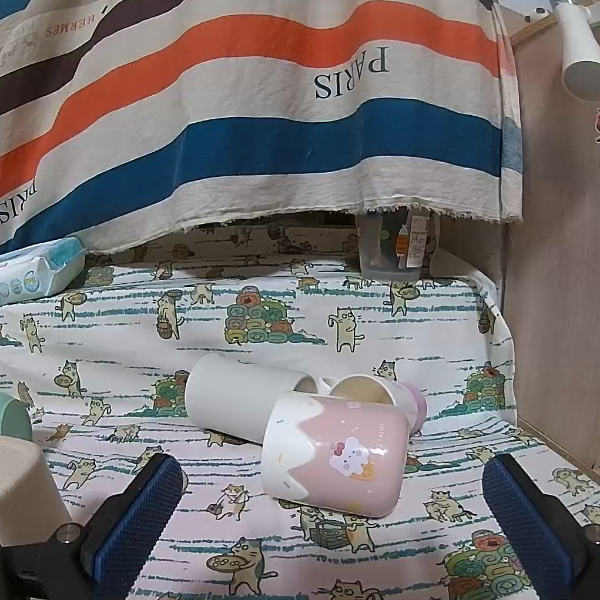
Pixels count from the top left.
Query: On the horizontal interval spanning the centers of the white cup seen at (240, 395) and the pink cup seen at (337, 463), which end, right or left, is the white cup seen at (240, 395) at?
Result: left
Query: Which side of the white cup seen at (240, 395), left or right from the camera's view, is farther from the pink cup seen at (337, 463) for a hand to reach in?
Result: left
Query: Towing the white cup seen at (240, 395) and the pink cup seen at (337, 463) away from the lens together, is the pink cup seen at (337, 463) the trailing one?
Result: yes
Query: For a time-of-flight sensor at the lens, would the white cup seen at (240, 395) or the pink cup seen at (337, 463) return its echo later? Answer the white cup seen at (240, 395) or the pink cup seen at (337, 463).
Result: the white cup
